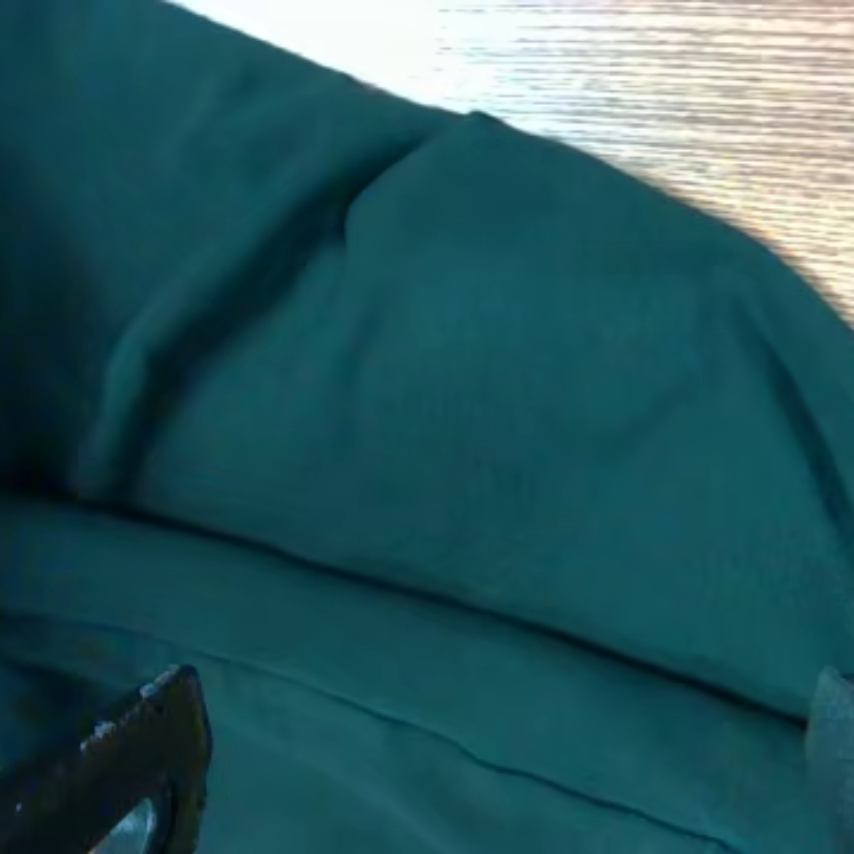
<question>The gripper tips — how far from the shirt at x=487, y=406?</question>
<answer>about 5.2 in</answer>
